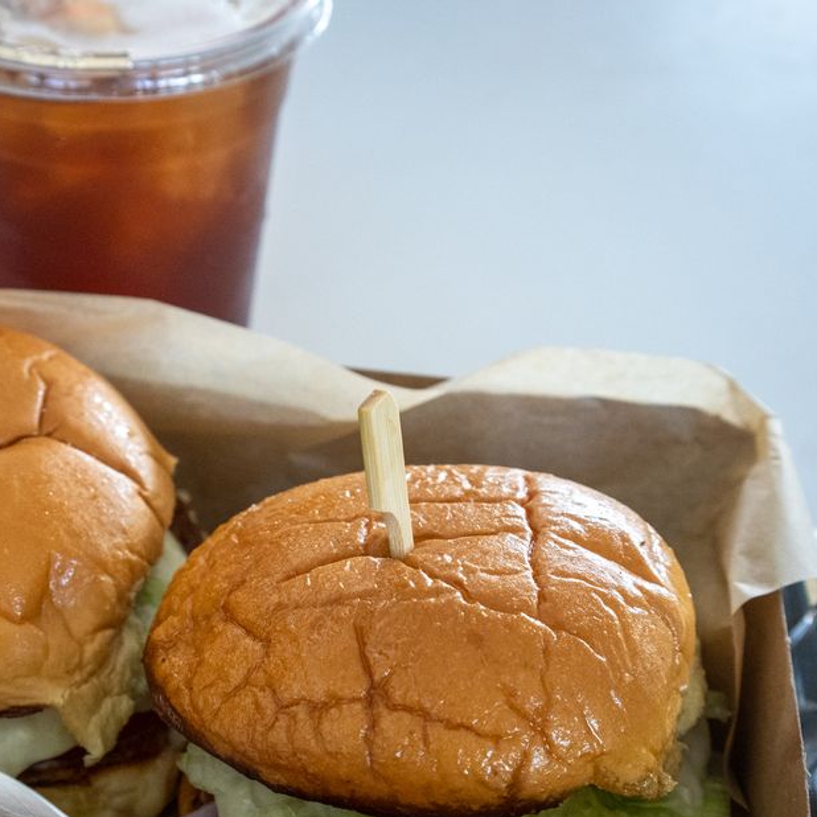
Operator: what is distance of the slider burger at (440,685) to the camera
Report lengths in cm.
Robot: about 35 centimeters
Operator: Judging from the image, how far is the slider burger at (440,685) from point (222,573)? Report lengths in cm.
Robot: about 5 centimeters
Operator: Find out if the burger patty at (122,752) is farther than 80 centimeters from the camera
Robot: no
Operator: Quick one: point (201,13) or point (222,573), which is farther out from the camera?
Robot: point (201,13)
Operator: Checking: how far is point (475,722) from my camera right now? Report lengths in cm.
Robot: about 35 centimeters
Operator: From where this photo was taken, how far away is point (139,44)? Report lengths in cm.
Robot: about 44 centimeters
